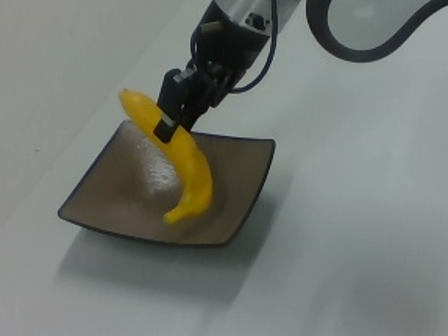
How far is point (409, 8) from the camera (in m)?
0.866
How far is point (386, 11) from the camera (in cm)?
86.4
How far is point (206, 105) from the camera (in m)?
1.102
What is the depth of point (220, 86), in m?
1.078
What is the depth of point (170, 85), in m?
1.020
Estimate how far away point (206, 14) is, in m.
1.019
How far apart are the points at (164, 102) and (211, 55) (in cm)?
8.0
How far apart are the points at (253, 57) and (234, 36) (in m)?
0.040
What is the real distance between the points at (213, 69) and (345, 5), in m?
0.216
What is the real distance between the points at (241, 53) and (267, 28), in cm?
4.1
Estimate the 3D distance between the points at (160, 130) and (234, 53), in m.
0.138
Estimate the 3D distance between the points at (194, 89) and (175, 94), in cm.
3.5
